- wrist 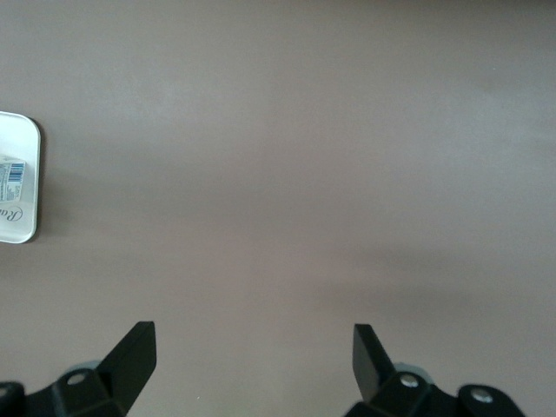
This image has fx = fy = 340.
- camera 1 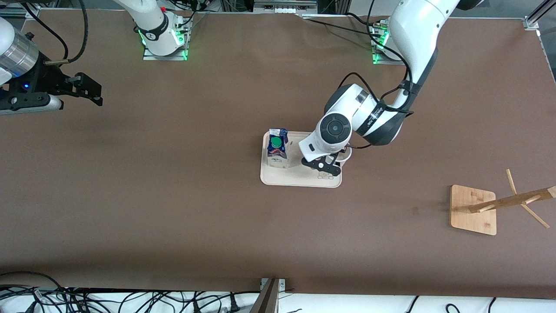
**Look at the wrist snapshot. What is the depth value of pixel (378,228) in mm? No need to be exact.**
582

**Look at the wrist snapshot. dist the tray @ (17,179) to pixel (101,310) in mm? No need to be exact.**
266

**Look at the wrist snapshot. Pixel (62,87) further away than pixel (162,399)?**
no

